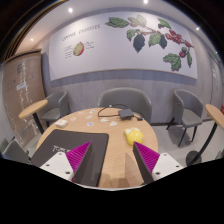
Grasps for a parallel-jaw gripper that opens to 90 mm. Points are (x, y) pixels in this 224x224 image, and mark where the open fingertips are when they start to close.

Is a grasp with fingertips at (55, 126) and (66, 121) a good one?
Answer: Yes

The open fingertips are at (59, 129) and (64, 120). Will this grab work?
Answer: Yes

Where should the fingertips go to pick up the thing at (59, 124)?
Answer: [[55, 125], [68, 122]]

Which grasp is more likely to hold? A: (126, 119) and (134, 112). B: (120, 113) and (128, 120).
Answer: B

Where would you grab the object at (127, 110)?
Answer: [[118, 120], [135, 118]]

